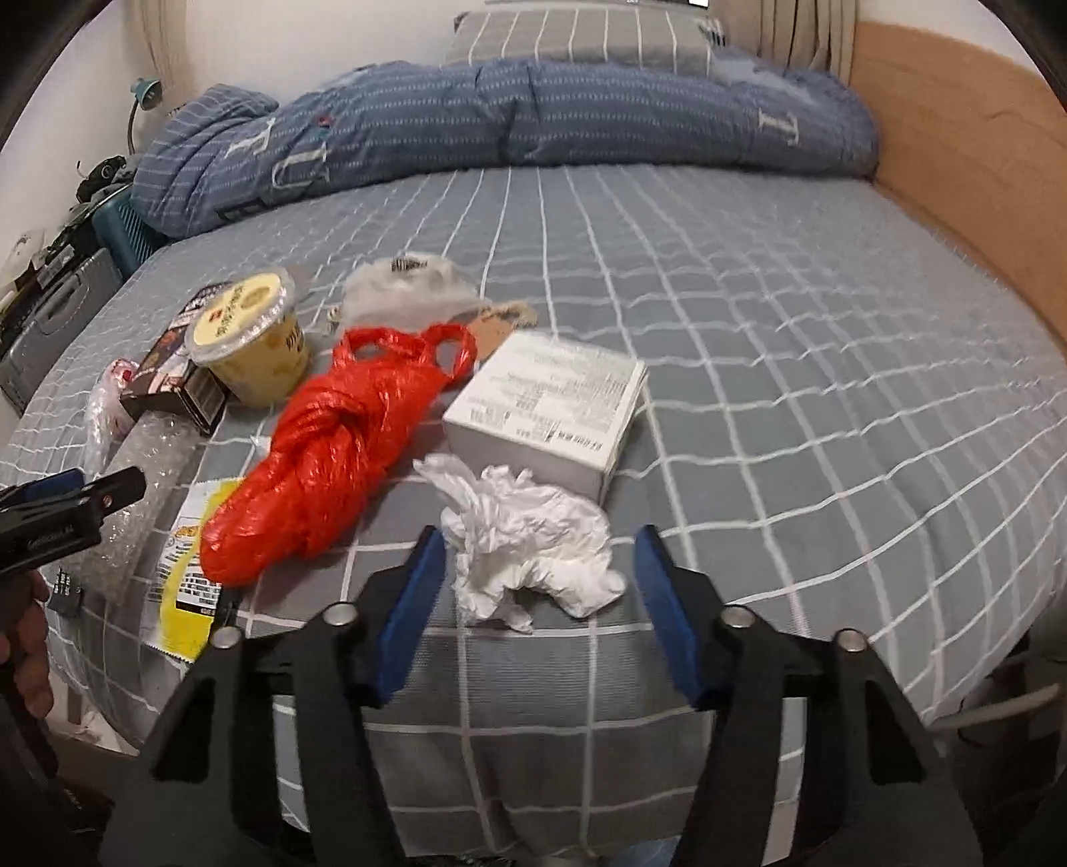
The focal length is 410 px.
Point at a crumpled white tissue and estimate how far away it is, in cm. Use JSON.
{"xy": [527, 547], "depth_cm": 13.8}
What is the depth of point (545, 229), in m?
0.405
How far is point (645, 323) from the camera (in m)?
0.272
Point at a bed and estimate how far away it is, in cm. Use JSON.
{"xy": [767, 321], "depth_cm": 27.6}
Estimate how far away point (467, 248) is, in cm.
37.2
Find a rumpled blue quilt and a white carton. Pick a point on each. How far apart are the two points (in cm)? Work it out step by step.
Rumpled blue quilt: at (507, 121), depth: about 56.2 cm
White carton: at (547, 407), depth: about 16.8 cm
Difference across the image: about 53.8 cm
Depth difference = 56.2 - 16.8 = 39.4 cm
Total distance = sqrt(difference across the image^2 + depth difference^2) = sqrt(53.8^2 + 39.4^2) = 66.7 cm
